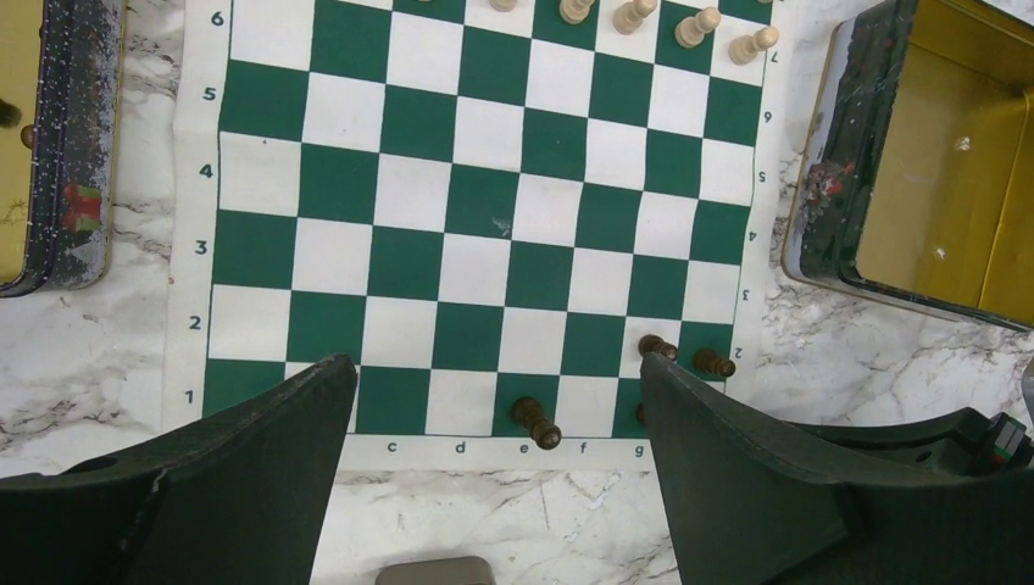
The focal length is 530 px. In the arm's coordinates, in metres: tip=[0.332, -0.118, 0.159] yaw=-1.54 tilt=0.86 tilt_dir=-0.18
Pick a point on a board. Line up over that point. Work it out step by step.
Board: at (479, 177)
Spot straight below the gripper: (443, 325)
Offset right in the picture ≈ 0.018 m
Offset up in the picture ≈ 0.079 m
Picture right, in the arm's axes = (cos(yaw), sin(yaw)) = (cos(-1.54), sin(-1.54)) = (0.031, -1.000)
Picture up, in the arm's axes = (-sin(yaw), cos(yaw)) = (1.000, 0.031)
Move = offset right · picture right + offset up · picture up = 0.018 · (0.031, -1.000) + 0.079 · (1.000, 0.031) = (0.080, -0.016) m
Goal = tip + move = (0.332, -0.118) + (0.080, -0.016) = (0.412, -0.134) m
Length of the move = √(0.080² + (-0.016)²) = 0.082 m
Lined up to begin with (within 0.02 m)? 0.082 ≥ 0.02, so no
